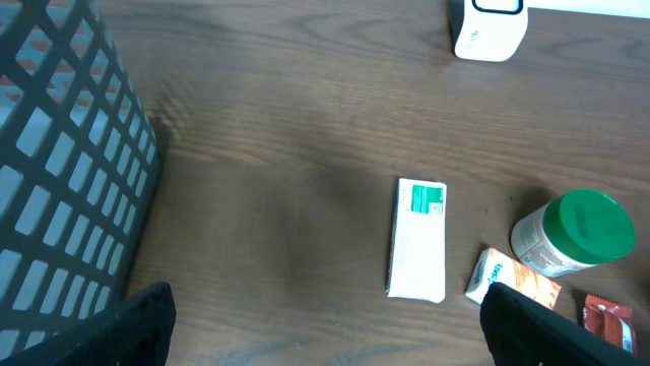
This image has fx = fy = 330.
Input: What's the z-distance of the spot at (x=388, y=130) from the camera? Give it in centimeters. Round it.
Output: 42 cm, roughly.
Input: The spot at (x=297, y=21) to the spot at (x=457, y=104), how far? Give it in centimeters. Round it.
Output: That's roughly 27 cm.
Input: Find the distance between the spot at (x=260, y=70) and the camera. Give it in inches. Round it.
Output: Looks like 18 in.
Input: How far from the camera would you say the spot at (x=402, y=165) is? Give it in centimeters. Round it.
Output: Roughly 39 cm.
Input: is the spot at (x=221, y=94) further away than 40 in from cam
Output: No.
